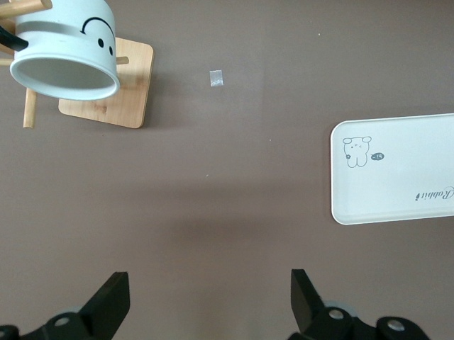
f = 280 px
From the small pale scrap at (216, 79), in which camera directions and by how much does the wooden peg at (30, 97) lie? Left/right, up/down, forward/back please.
(A) right by 19.4 cm; down by 9.9 cm; back by 23.5 cm (B) right by 19.4 cm; up by 9.9 cm; back by 23.5 cm (C) left by 19.4 cm; up by 9.9 cm; back by 23.5 cm (D) left by 19.4 cm; down by 9.9 cm; back by 23.5 cm

D

Moving the cup so it sits at the small pale scrap: farther from the camera, or closer to the camera?
(A) closer (B) farther

B

Which horizontal direction does the cup take toward the small pale scrap in this image, right or left?
(A) right (B) left

A

The cup won't move. To reach it, does the wooden peg go up or down in the image?
(A) up (B) down

A

